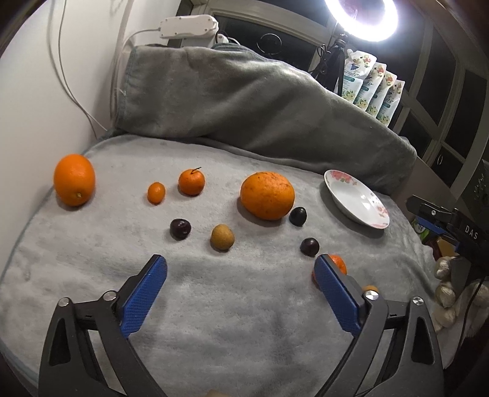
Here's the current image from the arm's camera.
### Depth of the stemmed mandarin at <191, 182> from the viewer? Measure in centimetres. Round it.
Looks like 24 cm.

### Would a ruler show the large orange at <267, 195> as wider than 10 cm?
Nope

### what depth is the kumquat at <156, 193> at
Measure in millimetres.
Approximately 218 mm.

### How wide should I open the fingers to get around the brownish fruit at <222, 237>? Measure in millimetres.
Maybe 26 mm.

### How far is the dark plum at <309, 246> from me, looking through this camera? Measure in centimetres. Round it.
Maybe 22 cm.

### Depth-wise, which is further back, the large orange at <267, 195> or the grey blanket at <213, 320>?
The large orange is further.

